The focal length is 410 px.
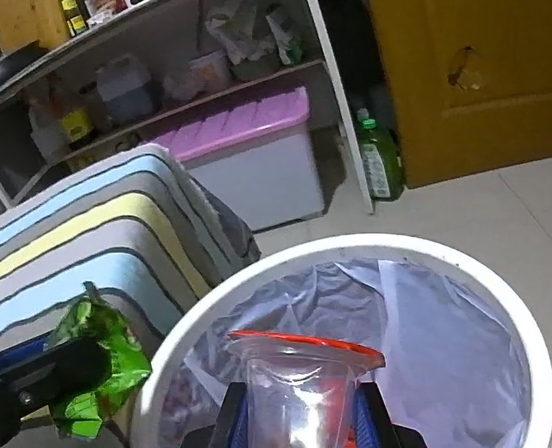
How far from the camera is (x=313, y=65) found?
1233 millimetres

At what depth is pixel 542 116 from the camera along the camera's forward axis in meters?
1.015

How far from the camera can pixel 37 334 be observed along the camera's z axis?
10.18 inches

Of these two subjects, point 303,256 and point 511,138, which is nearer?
point 303,256

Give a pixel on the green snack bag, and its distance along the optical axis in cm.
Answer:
[115, 346], 14.8 cm

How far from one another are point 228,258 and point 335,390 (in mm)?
485

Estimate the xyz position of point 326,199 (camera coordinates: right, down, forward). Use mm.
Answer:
(152, -77, 1246)

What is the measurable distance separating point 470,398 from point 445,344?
4.3 centimetres

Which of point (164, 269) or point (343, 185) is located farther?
point (343, 185)

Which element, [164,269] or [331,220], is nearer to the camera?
[164,269]

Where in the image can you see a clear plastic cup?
[295,432]

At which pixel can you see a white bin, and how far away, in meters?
[530,329], 0.182 meters

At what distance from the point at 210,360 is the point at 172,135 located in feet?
3.321

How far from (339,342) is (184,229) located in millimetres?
366

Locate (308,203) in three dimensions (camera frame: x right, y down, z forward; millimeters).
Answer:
(90, -59, 1154)

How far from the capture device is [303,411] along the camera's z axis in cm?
10.6

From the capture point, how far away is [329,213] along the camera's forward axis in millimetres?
1184

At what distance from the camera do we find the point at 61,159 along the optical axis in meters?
1.284

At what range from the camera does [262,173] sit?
1082 millimetres

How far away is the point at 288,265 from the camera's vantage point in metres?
0.303
